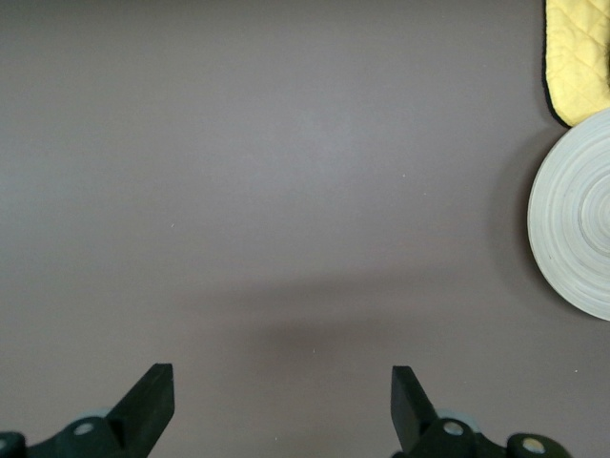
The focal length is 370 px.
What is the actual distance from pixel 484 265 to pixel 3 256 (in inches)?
27.98

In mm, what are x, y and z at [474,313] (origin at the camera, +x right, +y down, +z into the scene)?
(242, 117, 536)

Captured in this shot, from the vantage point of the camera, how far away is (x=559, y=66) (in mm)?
493

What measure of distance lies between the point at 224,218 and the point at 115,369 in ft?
0.939

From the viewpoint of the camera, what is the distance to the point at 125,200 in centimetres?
53.6

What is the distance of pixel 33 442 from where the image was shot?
1.865 feet

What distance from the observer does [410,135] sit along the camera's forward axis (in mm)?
518

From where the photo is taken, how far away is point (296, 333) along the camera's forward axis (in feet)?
1.783

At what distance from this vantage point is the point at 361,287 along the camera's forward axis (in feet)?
1.759

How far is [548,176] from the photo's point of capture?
488mm

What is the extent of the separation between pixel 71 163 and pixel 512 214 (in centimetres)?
64.1

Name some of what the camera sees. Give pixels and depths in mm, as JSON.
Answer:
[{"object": "plate", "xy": [576, 229], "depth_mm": 504}]

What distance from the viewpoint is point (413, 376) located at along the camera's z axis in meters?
0.138

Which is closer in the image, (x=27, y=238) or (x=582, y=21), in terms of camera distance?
(x=582, y=21)

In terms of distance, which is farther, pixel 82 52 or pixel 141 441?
pixel 82 52

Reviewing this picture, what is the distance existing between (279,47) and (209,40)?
3.93 inches

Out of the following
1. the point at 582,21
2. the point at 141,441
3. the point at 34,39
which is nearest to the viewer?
the point at 141,441

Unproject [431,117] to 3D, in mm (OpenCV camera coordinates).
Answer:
(173, -161, 515)
